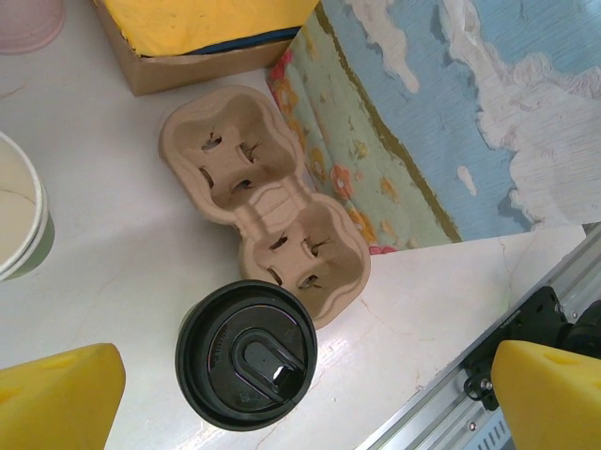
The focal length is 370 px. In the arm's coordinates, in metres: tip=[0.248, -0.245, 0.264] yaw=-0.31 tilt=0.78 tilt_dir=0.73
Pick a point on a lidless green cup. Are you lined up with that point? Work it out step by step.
Lidless green cup: pixel (19, 220)
Going straight down, the gripper lands at: (206, 330)
Offset right in the picture ≈ -0.115 m
Offset up in the picture ≈ 0.073 m
Picture right, in the arm's axes = (cos(yaw), sin(yaw)) = (cos(-0.31), sin(-0.31)) = (0.952, -0.305)
Picture up, in the arm's axes = (-sin(yaw), cos(yaw)) = (0.305, 0.952)
Move = offset right · picture right + offset up · picture up = -0.115 · (0.952, -0.305) + 0.073 · (0.305, 0.952) = (-0.087, 0.105) m
New position = tip + move = (0.248, -0.245) + (-0.087, 0.105) = (0.161, -0.140) m
Distance to move = √((-0.087)² + 0.105²) = 0.136 m
Lined up (within 0.02 m)? 0.136 ≥ 0.02, so no
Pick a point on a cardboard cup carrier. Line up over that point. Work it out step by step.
Cardboard cup carrier: pixel (268, 202)
Going straight down, the gripper lands at: (206, 330)
Offset right in the picture ≈ 0.060 m
Offset up in the picture ≈ 0.097 m
Picture right, in the arm's axes = (cos(yaw), sin(yaw)) = (cos(-0.31), sin(-0.31)) = (0.952, -0.305)
Picture up, in the arm's axes = (-sin(yaw), cos(yaw)) = (0.305, 0.952)
Move = offset right · picture right + offset up · picture up = 0.060 · (0.952, -0.305) + 0.097 · (0.305, 0.952) = (0.087, 0.074) m
New position = tip + move = (0.248, -0.245) + (0.087, 0.074) = (0.335, -0.171) m
Distance to move = √(0.087² + 0.074²) = 0.114 m
Already lined up (within 0.02 m)? 0.114 ≥ 0.02, so no
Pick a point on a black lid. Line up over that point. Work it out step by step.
Black lid: pixel (245, 355)
Going straight down, the gripper lands at: (206, 330)
Offset right in the picture ≈ 0.023 m
Offset up in the picture ≈ -0.015 m
Picture right, in the arm's axes = (cos(yaw), sin(yaw)) = (cos(-0.31), sin(-0.31)) = (0.952, -0.305)
Picture up, in the arm's axes = (-sin(yaw), cos(yaw)) = (0.305, 0.952)
Move = offset right · picture right + offset up · picture up = 0.023 · (0.952, -0.305) + (-0.015) · (0.305, 0.952) = (0.017, -0.021) m
New position = tip + move = (0.248, -0.245) + (0.017, -0.021) = (0.265, -0.266) m
Distance to move = √(0.017² + (-0.021)²) = 0.027 m
Already lined up (within 0.02 m)? 0.027 ≥ 0.02, so no
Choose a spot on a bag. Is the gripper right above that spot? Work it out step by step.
Bag: pixel (423, 121)
Going straight down, the gripper lands at: (206, 330)
Offset right in the picture ≈ 0.130 m
Offset up in the picture ≈ 0.132 m
Picture right, in the arm's axes = (cos(yaw), sin(yaw)) = (cos(-0.31), sin(-0.31)) = (0.952, -0.305)
Picture up, in the arm's axes = (-sin(yaw), cos(yaw)) = (0.305, 0.952)
Move = offset right · picture right + offset up · picture up = 0.130 · (0.952, -0.305) + 0.132 · (0.305, 0.952) = (0.164, 0.086) m
New position = tip + move = (0.248, -0.245) + (0.164, 0.086) = (0.412, -0.159) m
Distance to move = √(0.164² + 0.086²) = 0.185 m
Lined up (within 0.02 m)? 0.185 ≥ 0.02, so no
